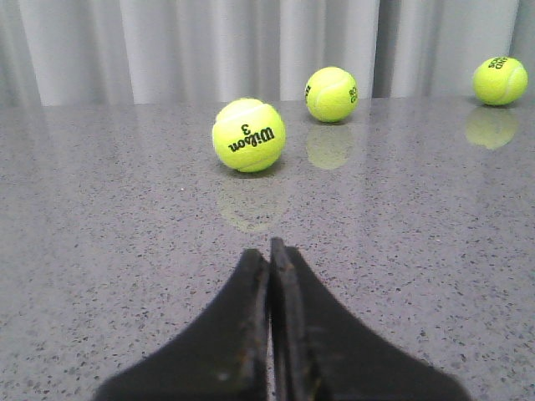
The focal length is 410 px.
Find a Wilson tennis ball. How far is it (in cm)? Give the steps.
Position in the image: (248, 135)
Opposite edges: (211, 135), (285, 135)
Apparent span = 285 - 211 = 74 px
Actual span ≈ 6.7 cm
Depth = focal length × actual span / apparent span = 410 × 6.7 / 74 = 37.1 cm
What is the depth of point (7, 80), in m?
0.656
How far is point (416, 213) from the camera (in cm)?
31.4
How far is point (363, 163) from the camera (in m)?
0.410
